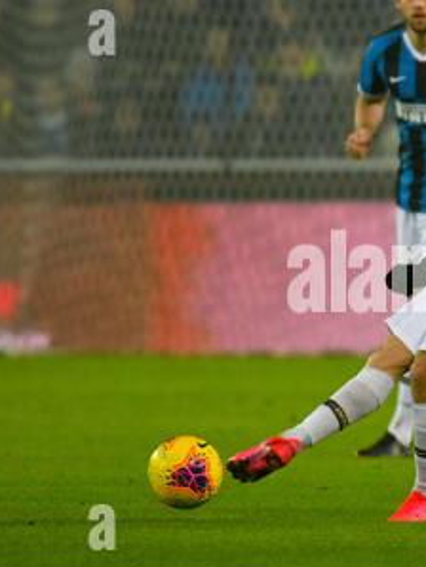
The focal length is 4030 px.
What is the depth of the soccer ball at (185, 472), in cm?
1379.7
